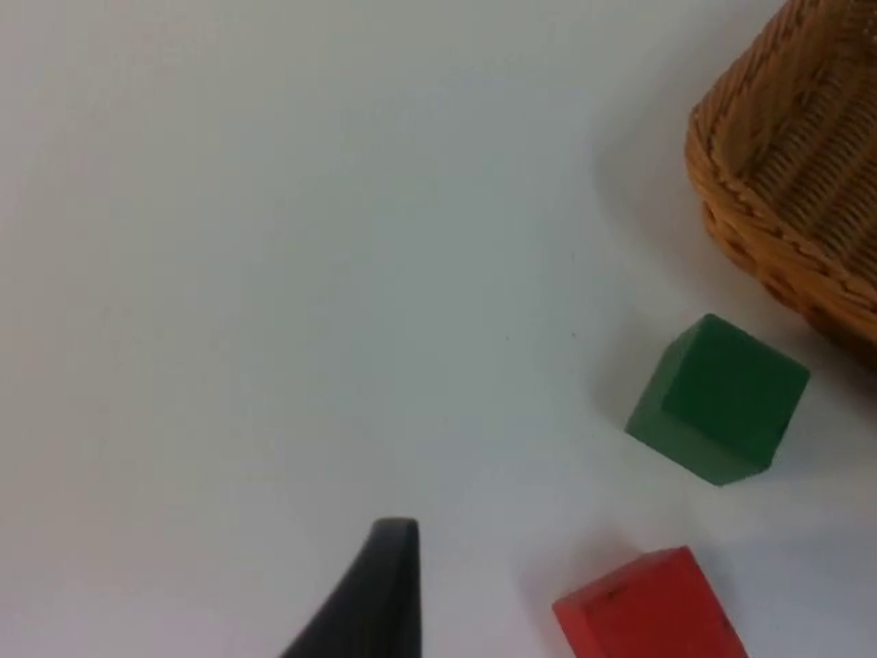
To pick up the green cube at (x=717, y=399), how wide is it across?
Approx. 6.3 cm.
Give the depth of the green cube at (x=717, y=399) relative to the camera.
Approx. 34.2 cm.
